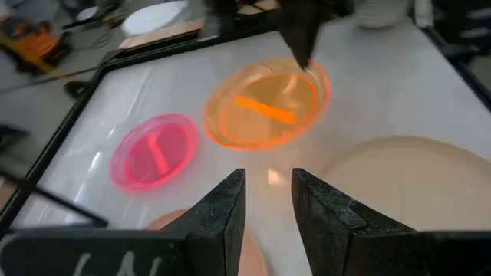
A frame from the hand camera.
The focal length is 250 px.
Tell me if the translucent pink plate at (156,149) is further right than the fingers.
[A] Yes
[B] No
[B] No
remaining TCP advance to the translucent pink plate at (156,149)?
[A] 29.6 cm
[B] 15.5 cm
[A] 29.6 cm
